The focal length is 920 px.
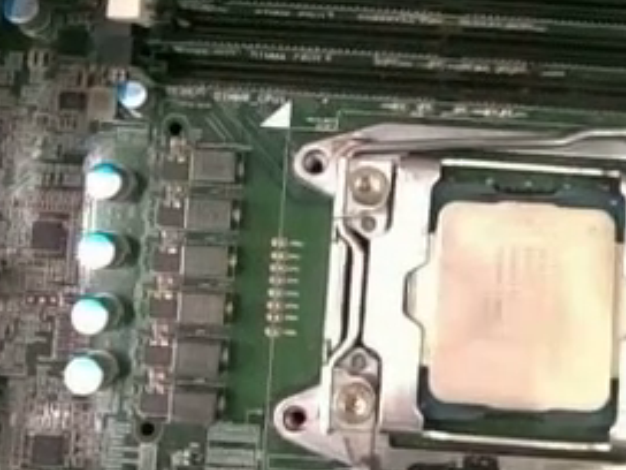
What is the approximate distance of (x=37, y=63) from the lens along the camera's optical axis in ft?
0.691

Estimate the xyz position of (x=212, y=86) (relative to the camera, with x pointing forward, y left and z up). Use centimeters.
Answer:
(20.6, 2.2, 3.4)

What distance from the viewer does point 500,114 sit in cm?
20.1

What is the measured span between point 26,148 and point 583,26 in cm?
12.9

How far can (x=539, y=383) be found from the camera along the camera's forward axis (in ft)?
0.629

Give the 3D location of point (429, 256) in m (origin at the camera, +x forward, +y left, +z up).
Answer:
(0.196, -0.025, -0.005)

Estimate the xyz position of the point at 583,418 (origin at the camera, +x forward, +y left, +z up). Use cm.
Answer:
(19.4, -5.8, -3.9)

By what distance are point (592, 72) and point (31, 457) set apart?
0.149 meters

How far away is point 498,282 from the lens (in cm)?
19.3

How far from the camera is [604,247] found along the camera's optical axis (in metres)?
0.191

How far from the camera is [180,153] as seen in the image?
0.208 meters

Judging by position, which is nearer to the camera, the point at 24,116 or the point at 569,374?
the point at 569,374

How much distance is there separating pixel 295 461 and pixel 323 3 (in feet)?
0.332

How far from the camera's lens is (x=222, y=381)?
205 millimetres

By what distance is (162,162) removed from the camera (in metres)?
0.208

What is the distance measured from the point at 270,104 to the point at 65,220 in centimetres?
5.2

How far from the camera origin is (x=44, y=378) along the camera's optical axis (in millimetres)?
209
